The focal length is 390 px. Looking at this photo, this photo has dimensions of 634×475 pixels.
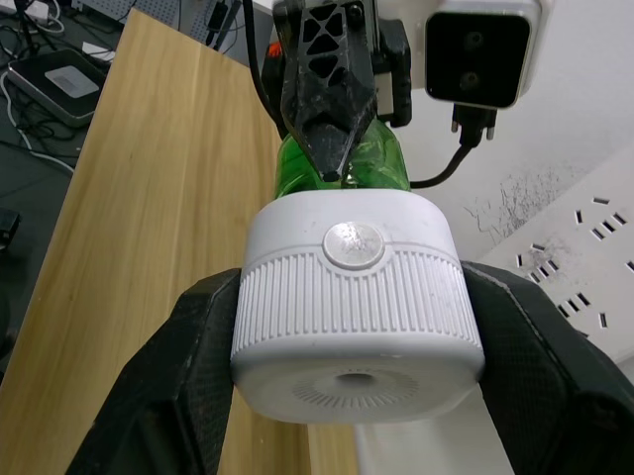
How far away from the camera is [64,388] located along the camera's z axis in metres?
0.275

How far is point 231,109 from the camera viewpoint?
582 mm

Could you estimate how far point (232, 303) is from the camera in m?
0.086

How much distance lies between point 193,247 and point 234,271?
32.8cm

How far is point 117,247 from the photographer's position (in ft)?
1.175

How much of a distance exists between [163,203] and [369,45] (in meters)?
0.342

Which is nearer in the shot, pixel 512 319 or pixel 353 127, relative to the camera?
pixel 512 319

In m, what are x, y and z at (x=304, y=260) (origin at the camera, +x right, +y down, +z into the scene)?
(-0.002, 0.005, 0.079)

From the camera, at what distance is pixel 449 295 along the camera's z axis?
0.250 ft

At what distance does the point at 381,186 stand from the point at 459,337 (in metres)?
0.044

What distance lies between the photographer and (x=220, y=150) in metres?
0.513

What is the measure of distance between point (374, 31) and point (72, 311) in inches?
12.11

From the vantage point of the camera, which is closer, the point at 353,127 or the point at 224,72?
the point at 353,127

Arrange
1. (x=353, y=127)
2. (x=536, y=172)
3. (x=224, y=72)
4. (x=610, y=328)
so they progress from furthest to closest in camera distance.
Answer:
(x=224, y=72) > (x=536, y=172) > (x=610, y=328) > (x=353, y=127)

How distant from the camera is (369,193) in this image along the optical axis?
0.089 meters

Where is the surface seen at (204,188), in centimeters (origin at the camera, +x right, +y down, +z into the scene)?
(-13.3, -5.8, 45.8)

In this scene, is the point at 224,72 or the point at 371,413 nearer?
the point at 371,413

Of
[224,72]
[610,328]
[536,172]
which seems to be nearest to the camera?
[610,328]

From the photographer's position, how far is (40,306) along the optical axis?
0.963ft

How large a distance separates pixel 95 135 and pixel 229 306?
419mm

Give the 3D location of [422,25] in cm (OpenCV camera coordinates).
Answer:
(4.5, -8.9, 15.9)

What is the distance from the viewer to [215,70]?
61.4 centimetres

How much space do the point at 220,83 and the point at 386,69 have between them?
1.695ft
